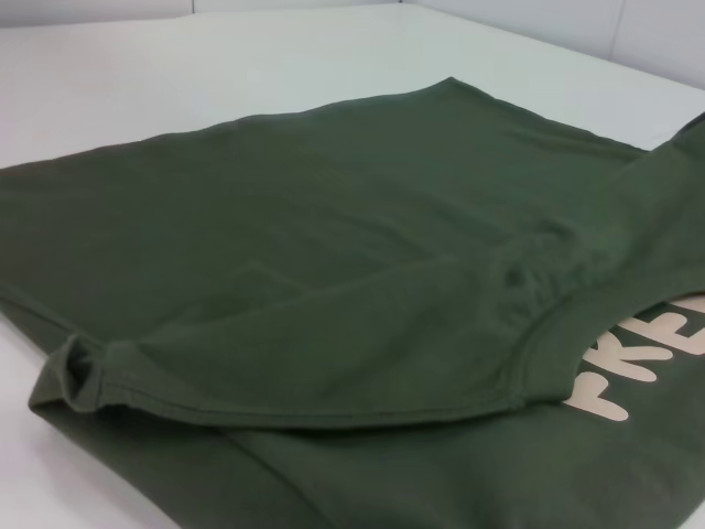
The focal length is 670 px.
Q: The surface at (x=50, y=128) — depth in mm? Answer in a sentence.
A: Measured from the camera, the surface at (x=50, y=128) is 512 millimetres away.
Q: whats closer to the camera the surface at (x=204, y=413) or the surface at (x=335, y=112)
Answer in a sentence.
A: Between the surface at (x=335, y=112) and the surface at (x=204, y=413), the nearer to the camera turns out to be the surface at (x=204, y=413).
Q: In the actual world, the surface at (x=671, y=373) is how far from the surface at (x=204, y=413) in mm? Answer in a sentence.
A: Between the surface at (x=671, y=373) and the surface at (x=204, y=413), the distance is 212 millimetres.
Q: Judging from the image, how far is the surface at (x=615, y=441) from the surface at (x=50, y=128) in mm? Answer in a sentence.
A: A straight line from the surface at (x=615, y=441) to the surface at (x=50, y=128) would be 445 millimetres long.
